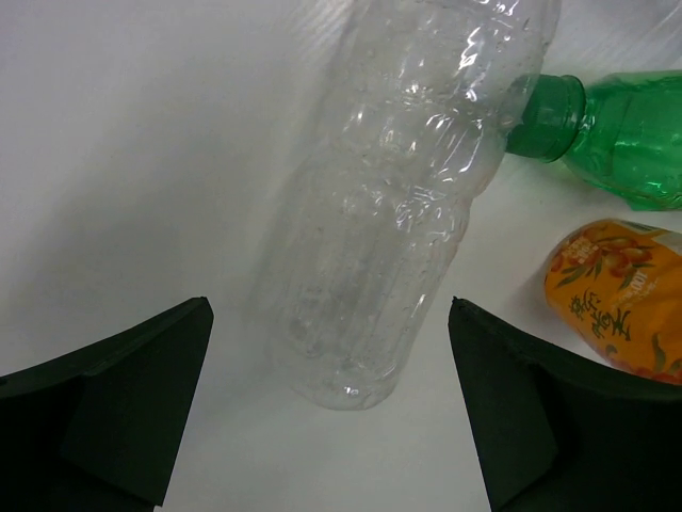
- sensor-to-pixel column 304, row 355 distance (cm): 22.5
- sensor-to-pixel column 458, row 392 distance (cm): 25.1
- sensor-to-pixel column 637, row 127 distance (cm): 14.8
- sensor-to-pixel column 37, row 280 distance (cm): 19.1
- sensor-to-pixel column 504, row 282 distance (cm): 22.3
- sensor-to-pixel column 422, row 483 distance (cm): 28.1
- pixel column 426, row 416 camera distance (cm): 25.6
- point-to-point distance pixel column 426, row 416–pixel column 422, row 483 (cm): 6.1
